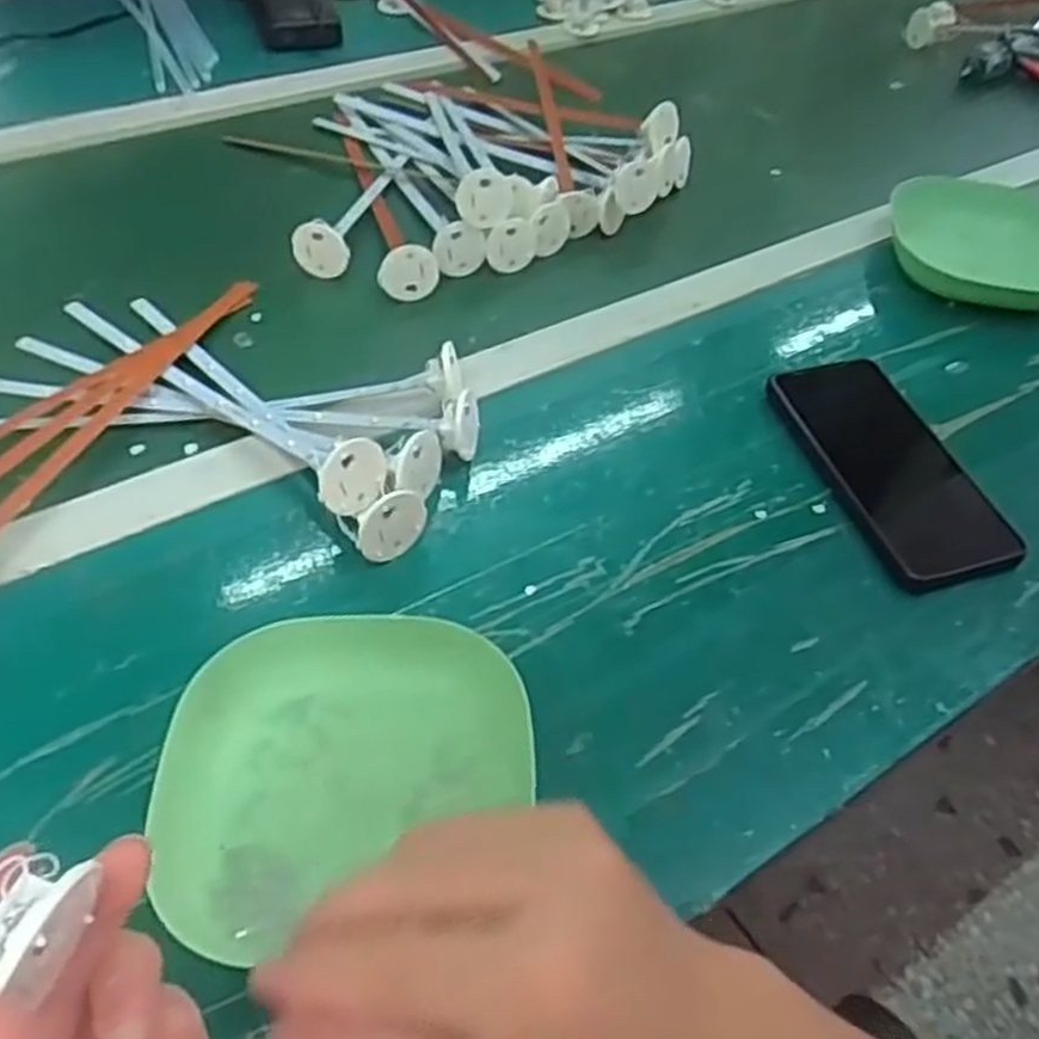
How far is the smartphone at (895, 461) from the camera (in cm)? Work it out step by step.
Edge pixels: (803, 369), (976, 578)
True size across the view ≈ 15.5 cm
Apparent size = √((976 - 803)² + (578 - 369)²) = 271 px
Focal length ≈ 920 px
Depth = focal length × true size / apparent size = 920 × 15.5 / 271 = 52.6 cm
